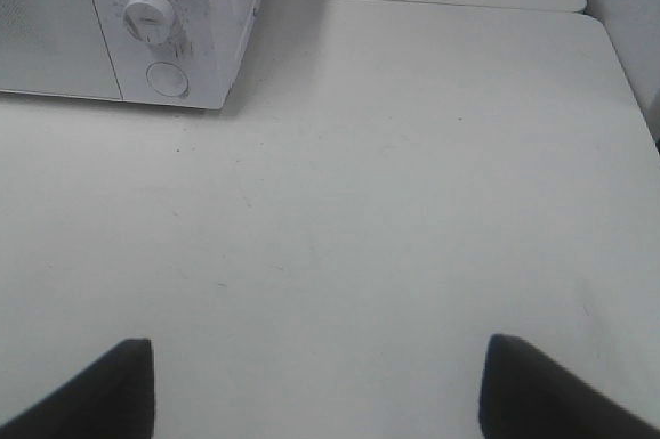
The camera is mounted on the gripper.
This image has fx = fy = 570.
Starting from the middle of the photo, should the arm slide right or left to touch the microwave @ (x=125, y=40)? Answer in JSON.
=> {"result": "left"}
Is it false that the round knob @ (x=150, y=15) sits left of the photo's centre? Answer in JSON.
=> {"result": "no"}
